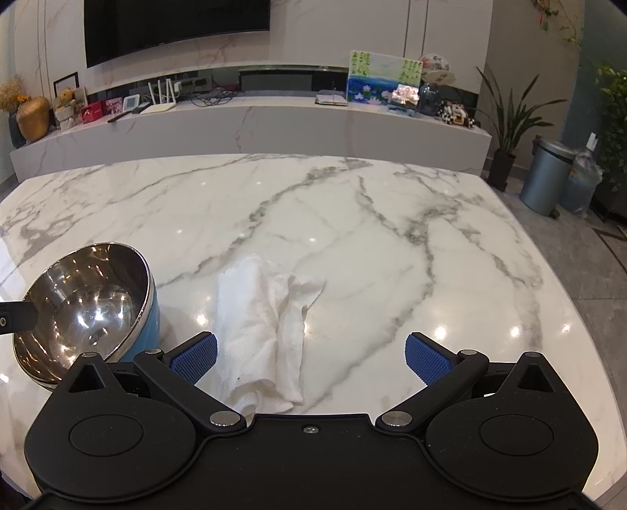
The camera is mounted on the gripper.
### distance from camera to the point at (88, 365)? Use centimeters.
~6.7 cm

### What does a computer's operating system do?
It manages the computer's hardware and lets other programs run on it.

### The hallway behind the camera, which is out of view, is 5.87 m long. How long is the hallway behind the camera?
5.87 m

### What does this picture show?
It shows an open robotic gripper above a marble-patterned table with a bowl and a white cloth, in what looks like a living room.

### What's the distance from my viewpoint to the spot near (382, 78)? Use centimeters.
~128.8 cm

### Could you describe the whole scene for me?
A black gripper with blue pads reaches over a glossy, marble-patterned table that has a shiny metal-lined bowl and a crumpled white cloth on it. Behind the table, a long ledge below a wall-mounted screen holds vases, a router and assorted decorations. Potted plants and a grey bin stand on the tiled floor to the right.

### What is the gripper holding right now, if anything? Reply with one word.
Nothing

